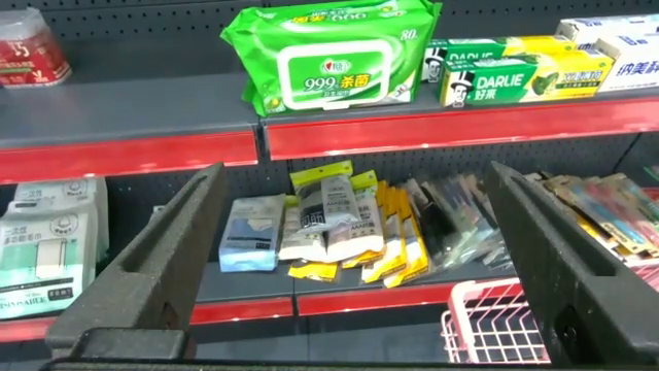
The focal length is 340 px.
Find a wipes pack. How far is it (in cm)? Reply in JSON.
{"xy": [48, 227], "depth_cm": 64.8}
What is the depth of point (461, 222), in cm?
69.8
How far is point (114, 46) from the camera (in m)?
0.55
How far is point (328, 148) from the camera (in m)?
0.38
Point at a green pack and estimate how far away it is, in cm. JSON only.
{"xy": [331, 55], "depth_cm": 32.5}
